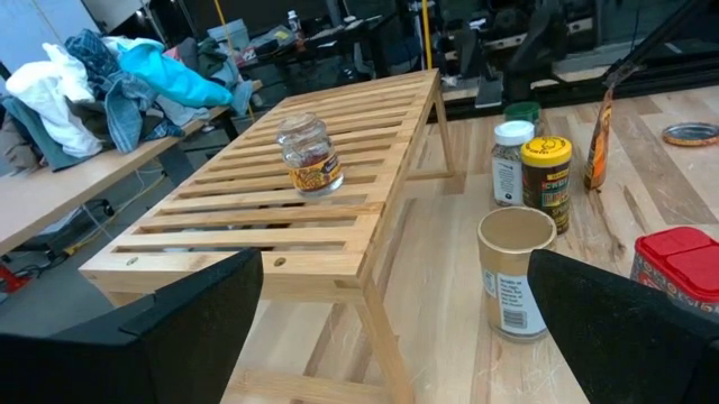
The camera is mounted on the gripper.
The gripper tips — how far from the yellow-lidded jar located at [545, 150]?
Around 32.6 cm, I'd say.
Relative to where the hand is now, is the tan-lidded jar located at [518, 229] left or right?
Easy: right.
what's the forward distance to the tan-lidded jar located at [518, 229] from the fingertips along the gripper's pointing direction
19.5 cm or so.
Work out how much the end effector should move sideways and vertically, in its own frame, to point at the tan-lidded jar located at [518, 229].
It's 12.6 cm right and 7.2 cm down in the gripper's frame.
